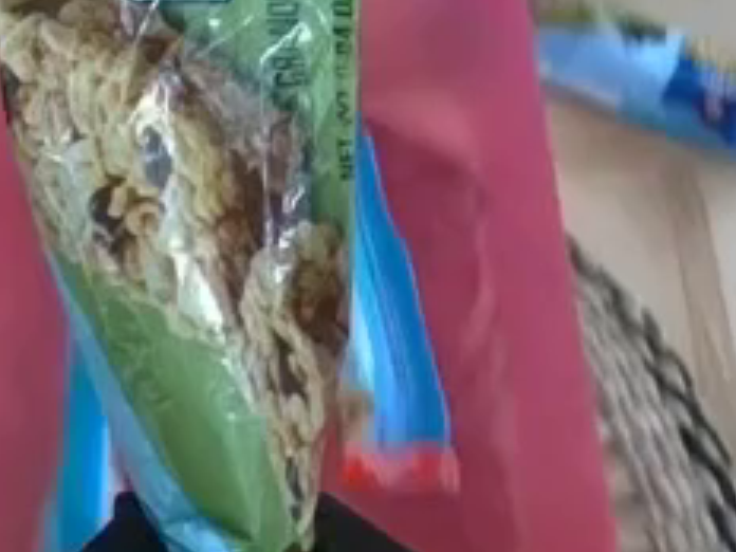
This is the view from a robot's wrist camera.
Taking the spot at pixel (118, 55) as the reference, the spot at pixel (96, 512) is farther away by 8.0 inches.
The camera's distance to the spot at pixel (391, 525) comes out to 12.4 inches.
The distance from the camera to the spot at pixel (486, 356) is 13.1 inches.
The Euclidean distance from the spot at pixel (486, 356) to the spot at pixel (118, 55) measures 10.2 inches.
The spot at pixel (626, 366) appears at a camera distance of 13.2 inches.
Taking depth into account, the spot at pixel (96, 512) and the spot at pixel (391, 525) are 3.5 inches apart.
